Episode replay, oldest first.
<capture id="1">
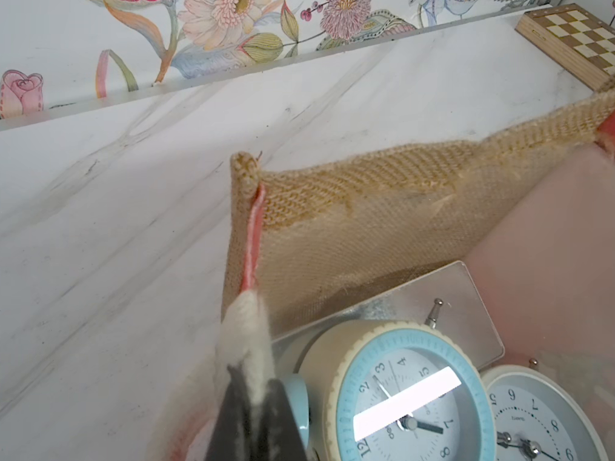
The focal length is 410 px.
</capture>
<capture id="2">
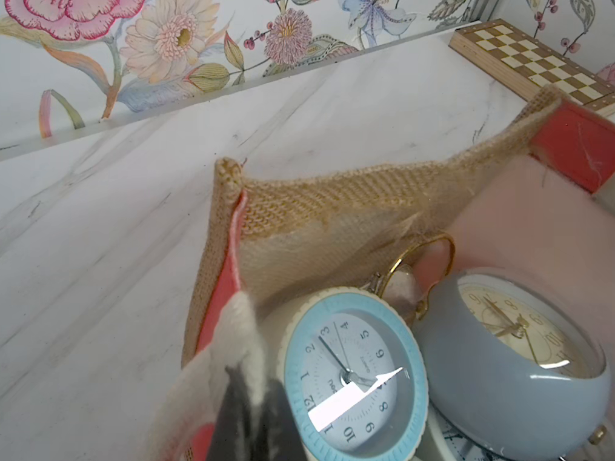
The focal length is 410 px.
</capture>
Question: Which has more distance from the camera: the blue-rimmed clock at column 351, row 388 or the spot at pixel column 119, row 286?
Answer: The spot at pixel column 119, row 286

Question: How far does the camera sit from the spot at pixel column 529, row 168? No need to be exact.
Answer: Roughly 218mm

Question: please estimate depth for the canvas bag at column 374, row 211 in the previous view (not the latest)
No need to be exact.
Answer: Roughly 161mm

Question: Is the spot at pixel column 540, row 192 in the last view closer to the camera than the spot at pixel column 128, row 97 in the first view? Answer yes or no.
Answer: Yes

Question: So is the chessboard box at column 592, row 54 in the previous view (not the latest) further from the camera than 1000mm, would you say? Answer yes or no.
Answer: No

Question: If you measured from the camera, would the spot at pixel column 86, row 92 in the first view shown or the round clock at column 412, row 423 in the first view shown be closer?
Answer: The round clock at column 412, row 423 in the first view shown

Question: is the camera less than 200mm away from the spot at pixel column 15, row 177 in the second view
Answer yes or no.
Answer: No

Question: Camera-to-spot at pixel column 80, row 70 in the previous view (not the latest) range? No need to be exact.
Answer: Roughly 430mm

